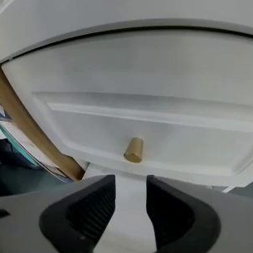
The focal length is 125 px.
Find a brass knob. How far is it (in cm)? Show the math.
Position in the image: (134, 149)
Opposite edges: (132, 162), (135, 137)
Apparent size = √((135 − 132)² + (162 − 137)²) = 25 px
Real size ≈ 2.7 cm
Depth = focal length × real size ÷ apparent size = 125 × 2.7 ÷ 25 = 13.5 cm
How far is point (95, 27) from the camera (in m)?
0.06
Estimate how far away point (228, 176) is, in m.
0.14
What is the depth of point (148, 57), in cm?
7.5
